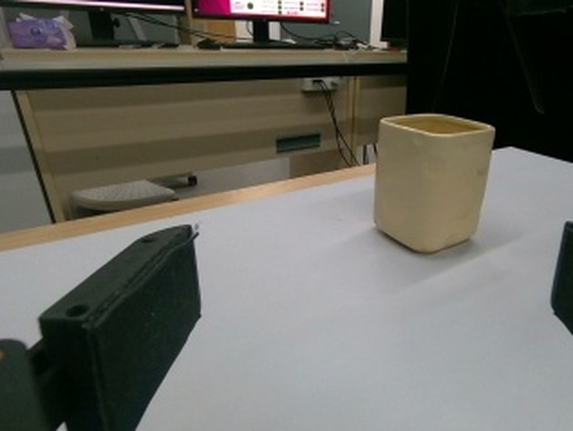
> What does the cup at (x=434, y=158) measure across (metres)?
0.10 meters
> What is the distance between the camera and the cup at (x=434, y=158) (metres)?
0.32 meters
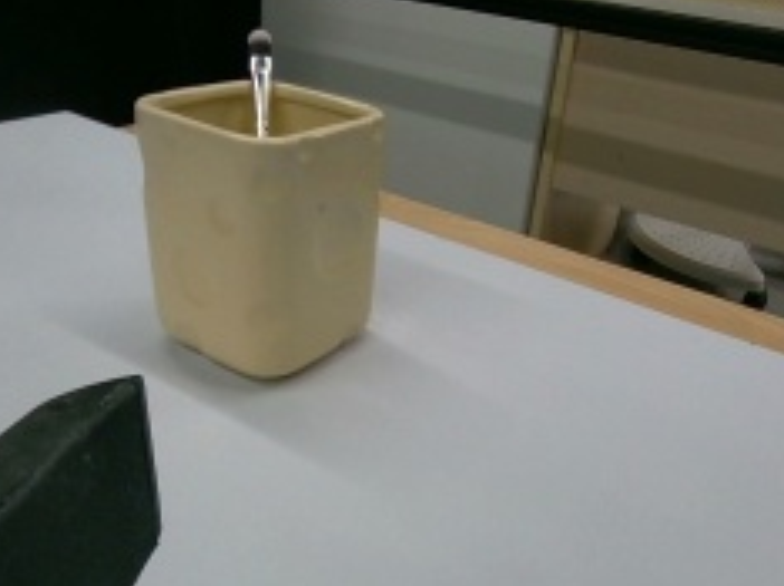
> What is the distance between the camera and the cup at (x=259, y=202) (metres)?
0.27 meters
